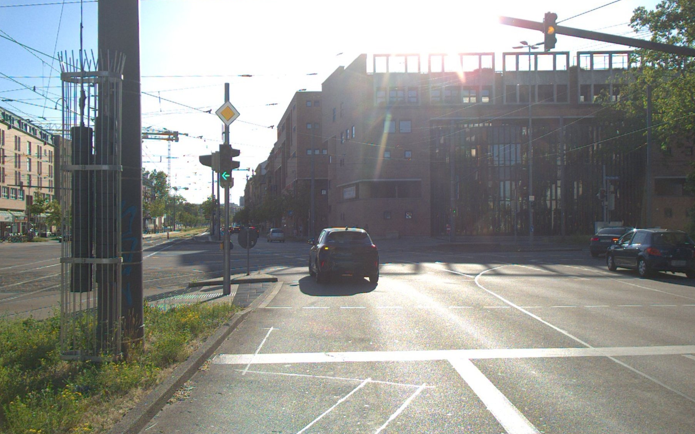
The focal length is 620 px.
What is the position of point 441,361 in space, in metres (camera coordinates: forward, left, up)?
(7.06, -1.07, -1.57)

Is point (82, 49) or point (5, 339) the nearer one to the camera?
point (82, 49)

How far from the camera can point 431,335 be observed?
866cm

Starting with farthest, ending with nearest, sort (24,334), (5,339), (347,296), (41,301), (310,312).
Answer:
1. (41,301)
2. (347,296)
3. (310,312)
4. (24,334)
5. (5,339)

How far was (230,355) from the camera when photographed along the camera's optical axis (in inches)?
284

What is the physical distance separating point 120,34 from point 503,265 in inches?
745

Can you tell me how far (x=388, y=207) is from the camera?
70.6 m

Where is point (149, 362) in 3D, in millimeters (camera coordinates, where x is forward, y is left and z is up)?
(6423, 2031, -1430)

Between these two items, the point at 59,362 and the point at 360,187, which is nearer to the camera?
the point at 59,362

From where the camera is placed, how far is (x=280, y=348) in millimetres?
7667

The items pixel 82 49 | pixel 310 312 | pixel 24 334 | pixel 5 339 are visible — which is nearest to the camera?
pixel 82 49

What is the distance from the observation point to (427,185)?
2774 inches

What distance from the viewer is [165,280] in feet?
63.7

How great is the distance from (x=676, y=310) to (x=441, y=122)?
2433 inches

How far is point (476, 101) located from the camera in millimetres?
71605

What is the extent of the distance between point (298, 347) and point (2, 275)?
18.9 metres

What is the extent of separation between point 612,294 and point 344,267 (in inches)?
255

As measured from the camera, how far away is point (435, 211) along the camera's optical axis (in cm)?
7080

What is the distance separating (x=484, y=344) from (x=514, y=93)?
71336 mm

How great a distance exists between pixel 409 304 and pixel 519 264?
1279cm

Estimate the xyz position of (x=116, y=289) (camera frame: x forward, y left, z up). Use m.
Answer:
(6.65, 2.45, -0.73)

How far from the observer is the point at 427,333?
28.8 feet

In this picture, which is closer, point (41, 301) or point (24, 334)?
point (24, 334)
